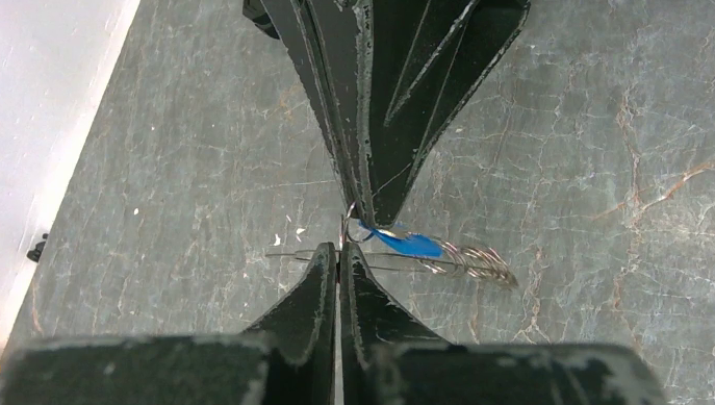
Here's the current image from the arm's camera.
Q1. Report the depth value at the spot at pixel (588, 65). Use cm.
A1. I'd estimate 31.3 cm.

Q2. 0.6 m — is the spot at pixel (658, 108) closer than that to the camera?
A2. yes

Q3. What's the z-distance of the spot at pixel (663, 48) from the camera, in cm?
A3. Close to 29.4 cm.

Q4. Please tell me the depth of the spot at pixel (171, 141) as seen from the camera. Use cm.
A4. 49.4 cm or so.

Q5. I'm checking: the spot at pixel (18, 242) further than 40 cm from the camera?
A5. yes

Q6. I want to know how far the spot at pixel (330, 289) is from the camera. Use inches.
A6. I'd say 4.1 in.

